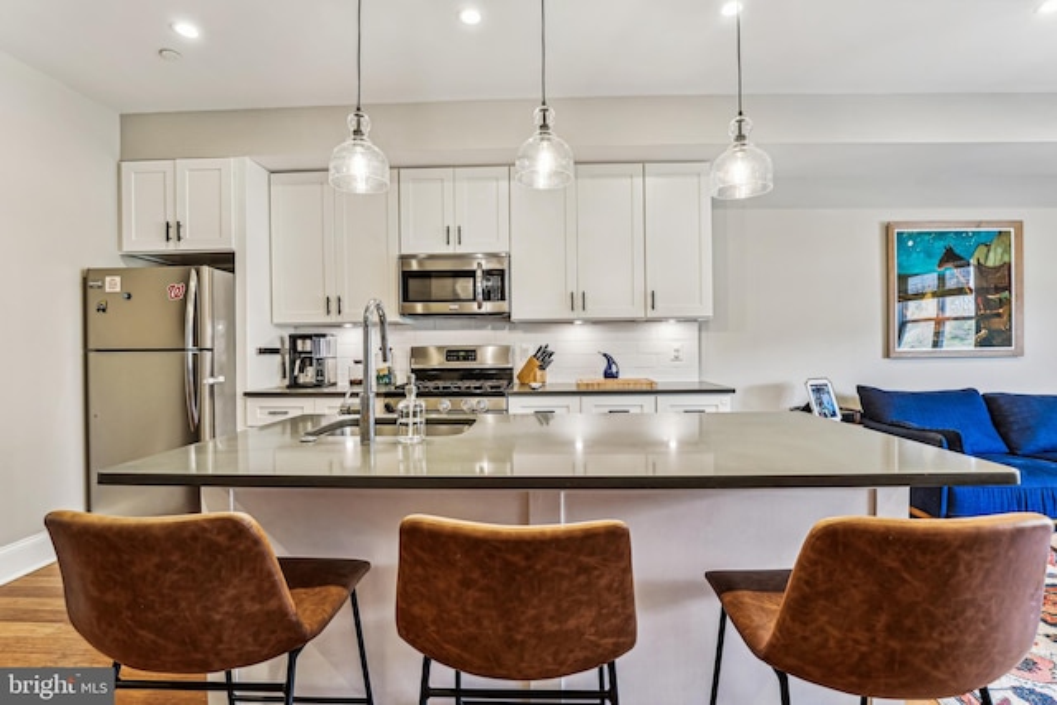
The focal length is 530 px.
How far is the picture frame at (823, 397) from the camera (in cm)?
358.8
